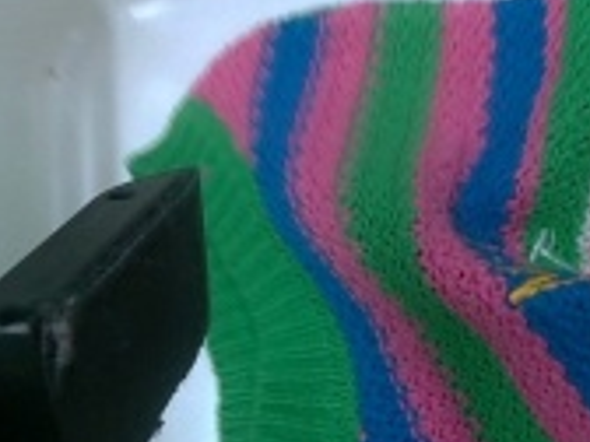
What's the camera depth reading for the point at (391, 222)? Tell me briefly. About 18.6 centimeters from the camera.
In this picture, how far from the camera is the point at (553, 15)? Tell me briefly. It's about 18.6 centimeters away.
For my depth test, please say which of the point at (149, 15) and the point at (553, 436) is the farther object. Tell me briefly. That's the point at (149, 15).
Judging by depth only, is the point at (588, 338) nearer to the viewer than the point at (251, 289)? Yes or no? Yes
Along the viewing direction, how far away is the point at (286, 180)? Tell me briefly. It's about 20.0 centimeters away.
The point at (588, 338) from the point at (553, 436), distance? Tell me briefly. ~2.3 centimeters
